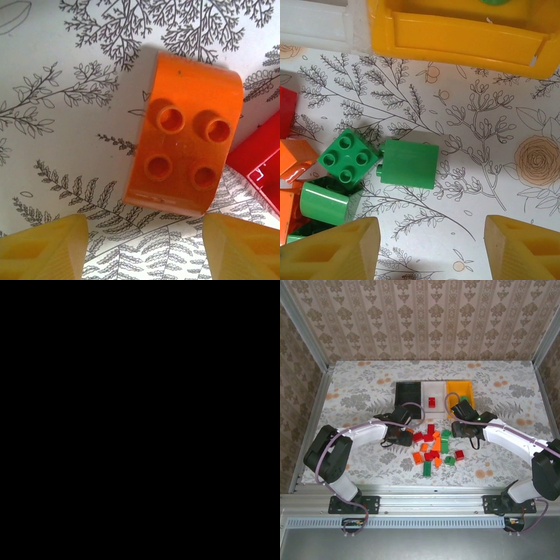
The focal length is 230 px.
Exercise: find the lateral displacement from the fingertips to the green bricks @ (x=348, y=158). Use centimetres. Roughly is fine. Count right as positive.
-6

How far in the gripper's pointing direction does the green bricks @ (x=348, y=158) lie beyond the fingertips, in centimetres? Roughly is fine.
7

